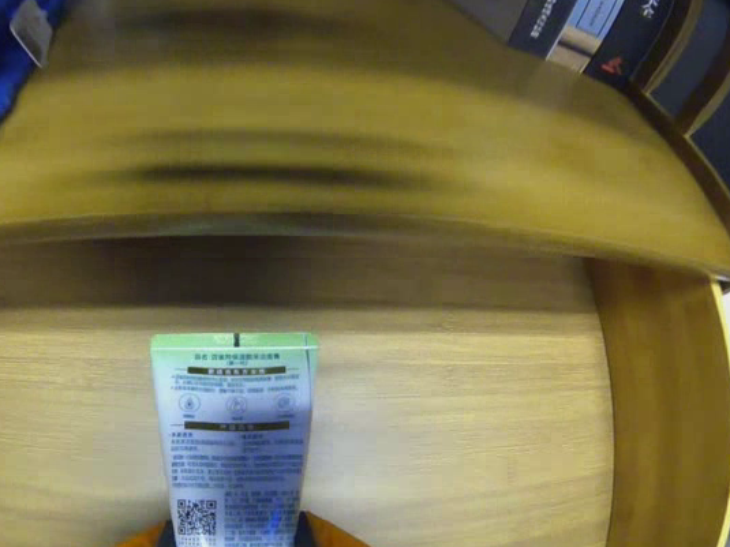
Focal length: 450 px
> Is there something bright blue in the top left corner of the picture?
Yes, there is
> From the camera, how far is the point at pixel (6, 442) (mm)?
163 mm
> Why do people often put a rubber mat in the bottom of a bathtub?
It gives their feet grip so they are less likely to slip.
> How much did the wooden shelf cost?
The photo doesn't show what the shelf cost, so I can't tell.
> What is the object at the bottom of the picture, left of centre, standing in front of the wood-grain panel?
A squeeze tube with printed text
